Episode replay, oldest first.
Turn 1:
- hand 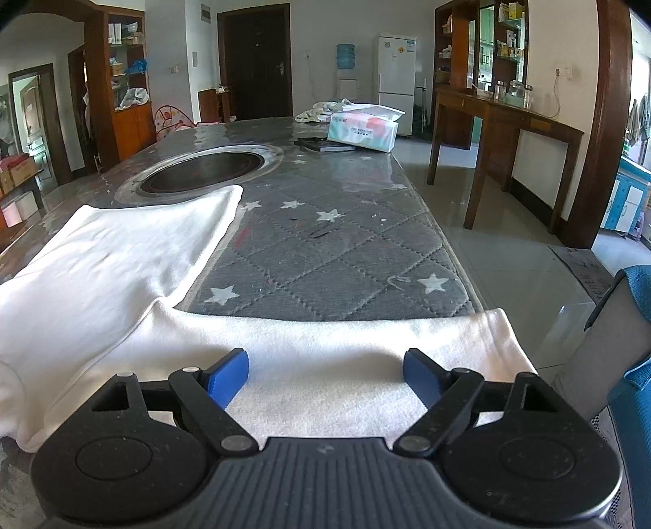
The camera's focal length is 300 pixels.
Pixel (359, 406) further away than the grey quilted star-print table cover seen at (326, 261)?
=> nope
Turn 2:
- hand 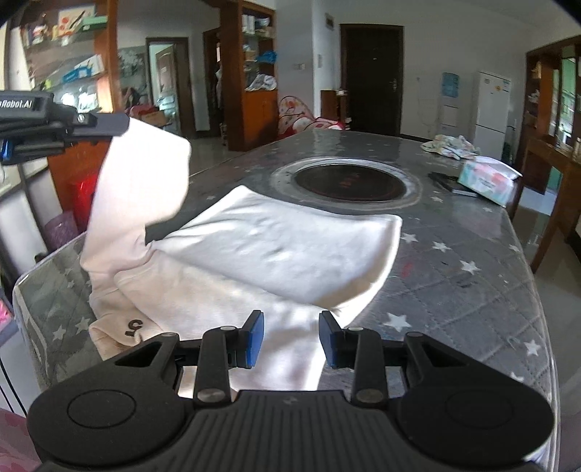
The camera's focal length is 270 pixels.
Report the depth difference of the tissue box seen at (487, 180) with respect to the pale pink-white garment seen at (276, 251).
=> 0.113 meters
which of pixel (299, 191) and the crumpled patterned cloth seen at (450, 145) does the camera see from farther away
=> the crumpled patterned cloth seen at (450, 145)
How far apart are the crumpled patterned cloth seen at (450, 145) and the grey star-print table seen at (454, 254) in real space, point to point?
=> 0.690 meters
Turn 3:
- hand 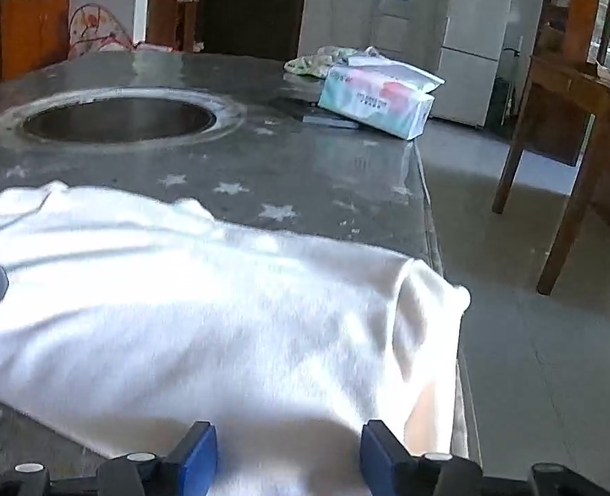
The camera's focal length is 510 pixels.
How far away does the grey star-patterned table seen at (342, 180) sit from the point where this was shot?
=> 0.438 meters
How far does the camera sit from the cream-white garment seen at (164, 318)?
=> 0.204 meters
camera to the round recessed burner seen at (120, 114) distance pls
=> 0.574 meters
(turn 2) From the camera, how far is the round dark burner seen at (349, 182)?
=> 0.527 meters
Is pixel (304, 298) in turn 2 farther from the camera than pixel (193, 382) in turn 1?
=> yep
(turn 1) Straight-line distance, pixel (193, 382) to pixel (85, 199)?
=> 0.584 meters
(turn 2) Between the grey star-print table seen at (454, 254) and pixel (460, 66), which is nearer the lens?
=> the grey star-print table seen at (454, 254)
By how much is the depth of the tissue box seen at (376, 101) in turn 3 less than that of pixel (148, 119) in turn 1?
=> 2.290 meters
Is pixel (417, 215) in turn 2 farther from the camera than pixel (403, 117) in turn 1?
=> nope
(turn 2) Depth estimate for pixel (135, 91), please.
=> 3.533 meters
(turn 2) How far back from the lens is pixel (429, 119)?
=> 3.438 meters
